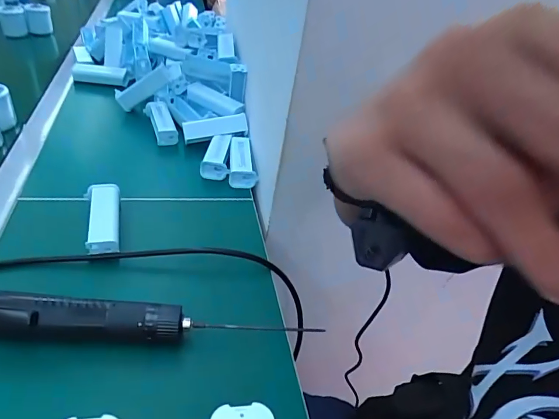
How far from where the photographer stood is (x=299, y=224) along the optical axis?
0.488 meters

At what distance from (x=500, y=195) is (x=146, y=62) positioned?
76.6cm

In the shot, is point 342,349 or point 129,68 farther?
point 129,68

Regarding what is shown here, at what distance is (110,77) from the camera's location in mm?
794

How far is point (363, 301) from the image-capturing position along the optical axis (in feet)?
1.814

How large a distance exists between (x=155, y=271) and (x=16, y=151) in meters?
0.419

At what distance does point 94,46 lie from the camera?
2.921ft

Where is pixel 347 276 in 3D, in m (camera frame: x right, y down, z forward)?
(0.090, 0.090, 0.538)

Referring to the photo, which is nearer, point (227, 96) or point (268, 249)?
point (268, 249)

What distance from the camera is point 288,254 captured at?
0.517m

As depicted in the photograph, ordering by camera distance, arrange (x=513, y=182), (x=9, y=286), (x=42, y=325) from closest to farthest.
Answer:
(x=513, y=182) → (x=42, y=325) → (x=9, y=286)

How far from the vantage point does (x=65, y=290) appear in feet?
1.340

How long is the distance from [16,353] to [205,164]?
32.6 cm

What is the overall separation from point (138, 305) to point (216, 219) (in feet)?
0.942

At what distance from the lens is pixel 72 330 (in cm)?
33.2

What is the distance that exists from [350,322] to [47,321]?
15.19 inches

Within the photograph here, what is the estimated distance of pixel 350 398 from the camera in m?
0.561

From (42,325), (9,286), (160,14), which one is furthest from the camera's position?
(160,14)

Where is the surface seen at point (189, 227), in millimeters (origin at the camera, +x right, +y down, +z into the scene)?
(-143, 28, 618)

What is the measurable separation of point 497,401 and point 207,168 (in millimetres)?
425

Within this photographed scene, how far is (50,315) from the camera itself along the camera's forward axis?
0.322m

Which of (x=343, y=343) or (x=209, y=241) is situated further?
(x=209, y=241)

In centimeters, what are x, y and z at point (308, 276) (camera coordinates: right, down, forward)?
(3.8, 9.0, 53.7)
